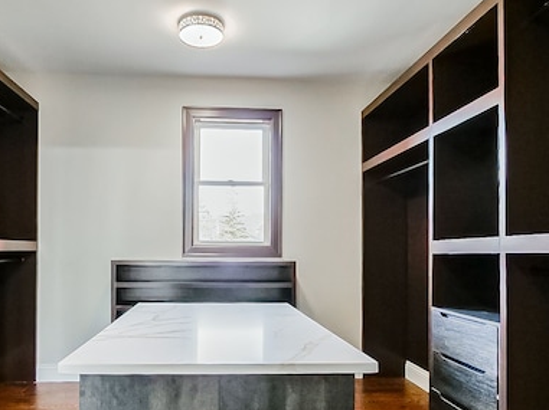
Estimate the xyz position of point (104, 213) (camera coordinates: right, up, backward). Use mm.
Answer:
(-1327, -73, -3682)

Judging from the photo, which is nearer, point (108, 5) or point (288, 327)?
point (288, 327)

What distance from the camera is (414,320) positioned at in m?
3.68

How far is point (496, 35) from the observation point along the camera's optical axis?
240 cm

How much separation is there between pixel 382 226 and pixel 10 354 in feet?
9.97

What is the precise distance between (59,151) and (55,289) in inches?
42.1

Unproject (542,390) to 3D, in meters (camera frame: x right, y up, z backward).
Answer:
(1.13, -0.79, -2.05)

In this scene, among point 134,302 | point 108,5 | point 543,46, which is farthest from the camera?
point 134,302

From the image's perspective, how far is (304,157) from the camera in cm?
391

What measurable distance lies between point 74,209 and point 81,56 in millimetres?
1118

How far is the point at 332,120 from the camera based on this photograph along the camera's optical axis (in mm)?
3962

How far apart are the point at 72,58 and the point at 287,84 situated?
5.29ft

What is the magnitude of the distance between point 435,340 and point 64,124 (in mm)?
3050

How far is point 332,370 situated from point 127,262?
8.55 feet

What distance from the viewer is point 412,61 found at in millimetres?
3545

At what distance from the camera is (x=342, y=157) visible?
3.94 metres

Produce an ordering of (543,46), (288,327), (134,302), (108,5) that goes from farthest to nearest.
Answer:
(134,302) > (108,5) > (543,46) > (288,327)

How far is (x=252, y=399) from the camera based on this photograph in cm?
118

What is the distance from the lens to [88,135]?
3.72 m

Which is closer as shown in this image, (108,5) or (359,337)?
(108,5)

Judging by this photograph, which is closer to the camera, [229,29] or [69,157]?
[229,29]

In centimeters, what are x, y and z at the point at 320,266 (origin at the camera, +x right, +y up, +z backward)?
(36, -50, -384)

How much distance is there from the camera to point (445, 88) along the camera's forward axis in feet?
9.05
